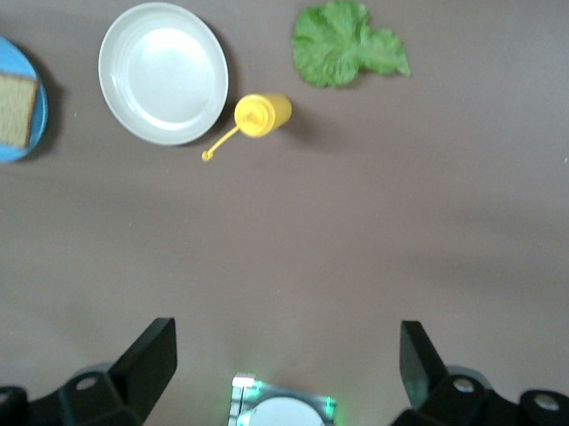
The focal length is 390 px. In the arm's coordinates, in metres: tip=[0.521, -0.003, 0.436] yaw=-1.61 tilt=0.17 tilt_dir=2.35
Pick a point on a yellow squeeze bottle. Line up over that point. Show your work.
Yellow squeeze bottle: at (260, 113)
Spot straight below the gripper: (339, 161)
Gap right in the image ≈ -0.082 m
Gap up in the image ≈ 0.079 m
Image right, in the arm's axes = (cos(yaw), sin(yaw)) = (cos(-1.61), sin(-1.61)) = (-0.039, -0.999)
Image up, in the arm's axes = (-sin(yaw), cos(yaw)) = (0.999, -0.039)
Move = gap right × image right + gap up × image up = -0.082 × (-0.039, -0.999) + 0.079 × (0.999, -0.039) = (0.082, 0.079) m
Goal = tip + move = (0.521, -0.003) + (0.082, 0.079) = (0.603, 0.076) m
Distance to move = √(0.082² + 0.079²) = 0.114 m
Lined up before moving (within 0.02 m)? 0.114 ≥ 0.02, so no
